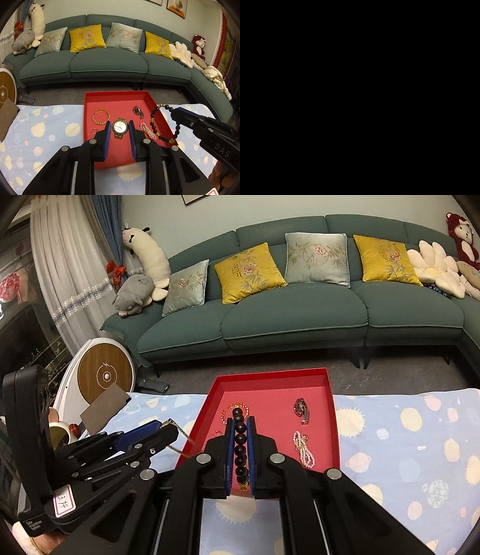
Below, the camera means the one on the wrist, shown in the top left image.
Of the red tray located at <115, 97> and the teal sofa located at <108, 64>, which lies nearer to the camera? The red tray sits closer.
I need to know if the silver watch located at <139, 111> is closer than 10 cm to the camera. Nope
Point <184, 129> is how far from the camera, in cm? 30.0 cm.
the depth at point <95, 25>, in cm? About 88.7 cm.
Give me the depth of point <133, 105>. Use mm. Roughly 362 mm.
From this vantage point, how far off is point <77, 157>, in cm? It's 6.4 cm away.
